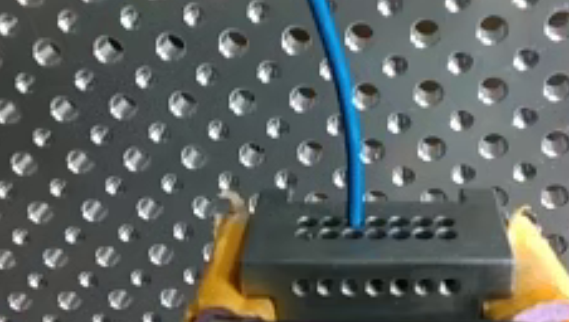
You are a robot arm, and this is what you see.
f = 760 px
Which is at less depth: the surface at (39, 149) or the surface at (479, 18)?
the surface at (479, 18)
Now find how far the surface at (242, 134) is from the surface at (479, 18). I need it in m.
0.086 meters
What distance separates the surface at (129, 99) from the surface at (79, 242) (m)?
0.064 meters
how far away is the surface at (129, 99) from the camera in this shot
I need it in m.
0.257 meters
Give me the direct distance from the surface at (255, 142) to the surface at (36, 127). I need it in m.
0.074 meters
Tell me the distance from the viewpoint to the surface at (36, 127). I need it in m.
0.266 meters
